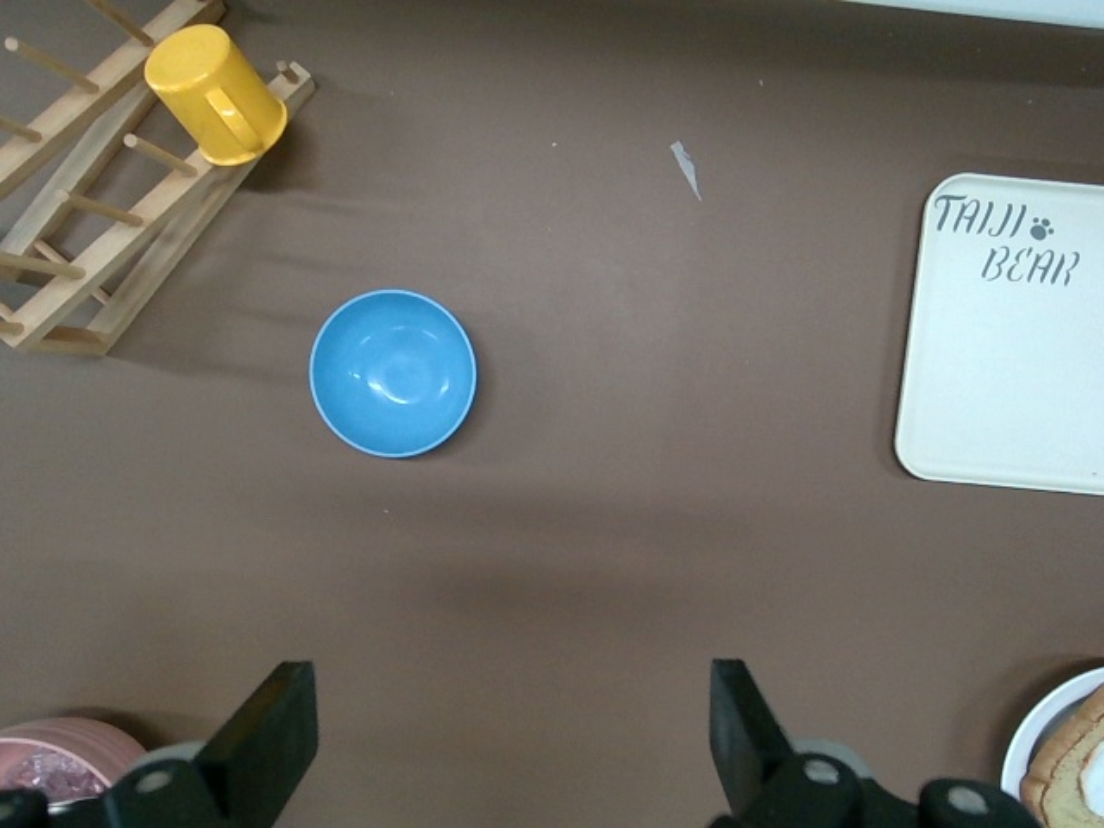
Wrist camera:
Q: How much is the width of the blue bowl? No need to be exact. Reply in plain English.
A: Maybe 0.13 metres.
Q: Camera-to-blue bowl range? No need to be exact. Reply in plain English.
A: Somewhere near 0.57 metres.
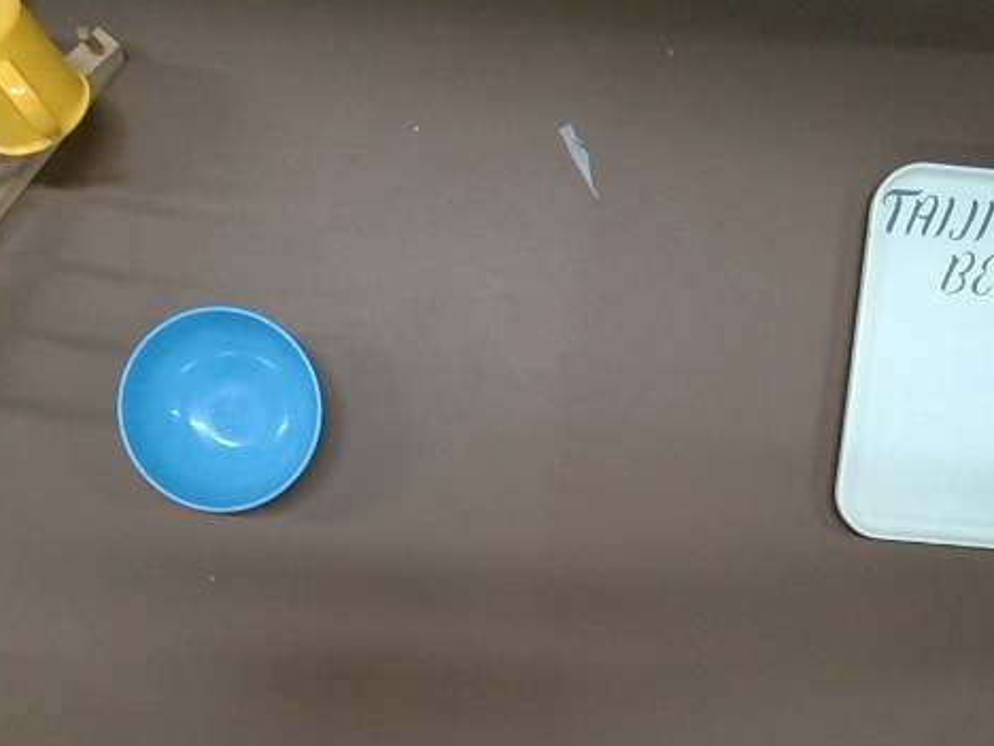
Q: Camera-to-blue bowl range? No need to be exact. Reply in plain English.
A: Somewhere near 0.57 metres.
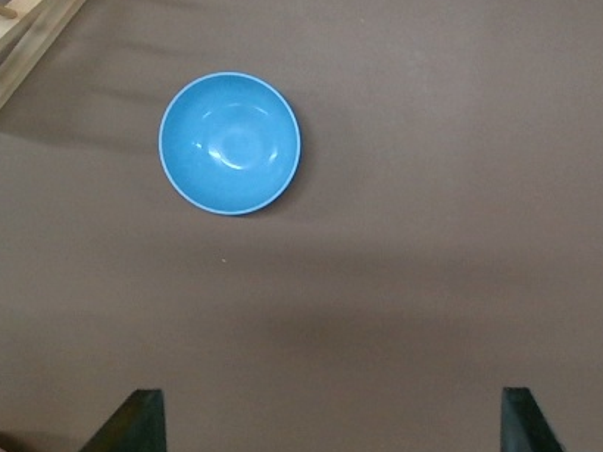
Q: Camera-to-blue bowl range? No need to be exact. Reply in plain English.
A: Somewhere near 0.57 metres.
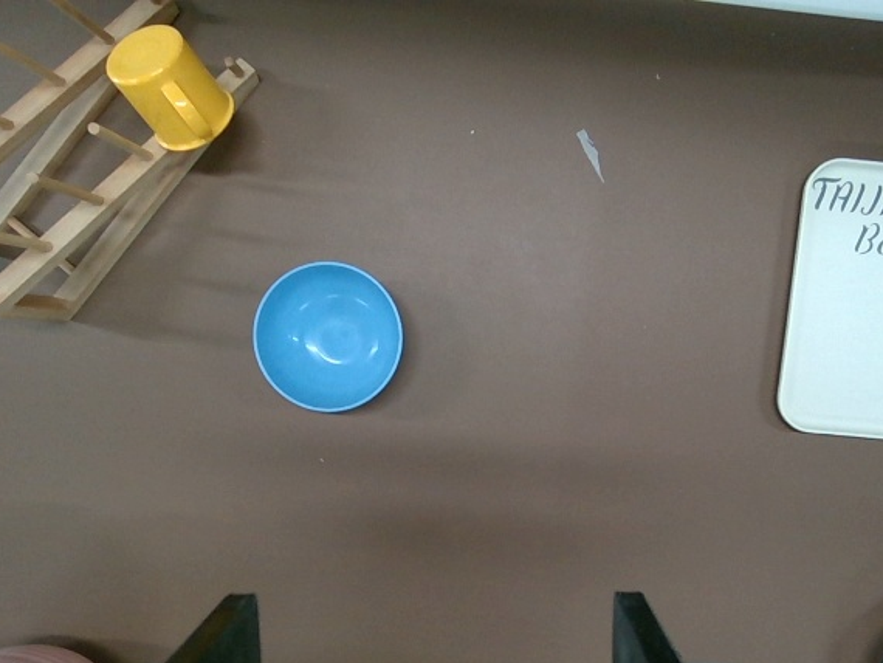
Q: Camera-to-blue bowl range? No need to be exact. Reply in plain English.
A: Somewhere near 0.57 metres.
